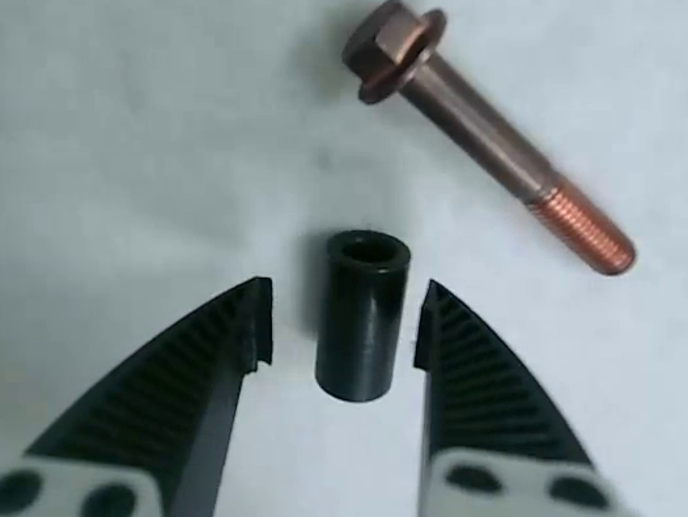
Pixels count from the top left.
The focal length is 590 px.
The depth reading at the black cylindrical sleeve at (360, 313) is 5 inches.
